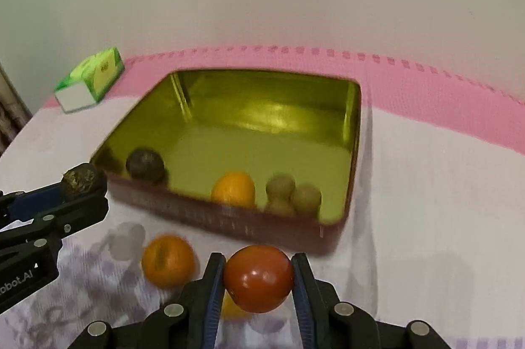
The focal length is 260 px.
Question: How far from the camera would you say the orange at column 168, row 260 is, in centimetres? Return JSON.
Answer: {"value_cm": 17.1}

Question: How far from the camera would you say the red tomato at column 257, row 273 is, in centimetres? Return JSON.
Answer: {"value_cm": 10.3}

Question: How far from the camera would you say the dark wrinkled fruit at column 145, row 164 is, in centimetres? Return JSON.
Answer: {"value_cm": 24.1}

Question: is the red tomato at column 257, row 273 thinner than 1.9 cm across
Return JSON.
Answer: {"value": false}

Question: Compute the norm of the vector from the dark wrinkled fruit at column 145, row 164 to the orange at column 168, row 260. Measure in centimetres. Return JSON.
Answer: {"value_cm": 11.5}

